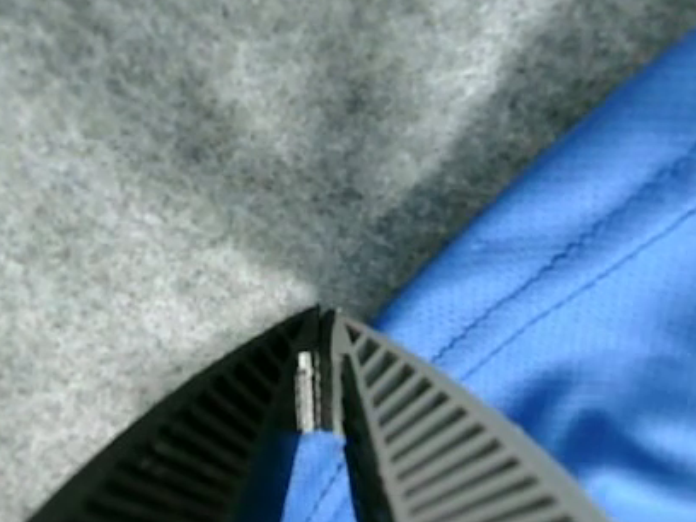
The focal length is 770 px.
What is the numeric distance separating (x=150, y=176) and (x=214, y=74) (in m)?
0.021

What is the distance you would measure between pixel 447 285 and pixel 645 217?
33 mm

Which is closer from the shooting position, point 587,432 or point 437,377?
point 437,377

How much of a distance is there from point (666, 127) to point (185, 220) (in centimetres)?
7.9

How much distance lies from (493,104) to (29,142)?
0.249 ft

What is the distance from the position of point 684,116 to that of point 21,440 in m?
0.135

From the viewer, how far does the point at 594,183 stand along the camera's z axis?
120 millimetres

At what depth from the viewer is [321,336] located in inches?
4.95

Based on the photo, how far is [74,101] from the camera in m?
0.122

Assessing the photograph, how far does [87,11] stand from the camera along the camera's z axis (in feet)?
0.378

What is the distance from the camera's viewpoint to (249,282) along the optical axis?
14.0 cm

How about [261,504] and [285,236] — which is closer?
[261,504]

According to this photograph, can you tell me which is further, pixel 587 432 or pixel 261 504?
pixel 587 432

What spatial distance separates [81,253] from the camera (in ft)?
0.448

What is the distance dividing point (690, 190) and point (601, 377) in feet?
0.116

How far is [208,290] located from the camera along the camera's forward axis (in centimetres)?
14.1

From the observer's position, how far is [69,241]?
5.32 inches

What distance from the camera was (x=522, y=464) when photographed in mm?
90

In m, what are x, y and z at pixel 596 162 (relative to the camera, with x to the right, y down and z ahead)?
(0.038, -0.015, 0.119)

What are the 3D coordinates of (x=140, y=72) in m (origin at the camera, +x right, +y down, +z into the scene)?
(-0.033, -0.030, 0.120)

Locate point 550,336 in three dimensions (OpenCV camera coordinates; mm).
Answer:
(34, 13, 131)
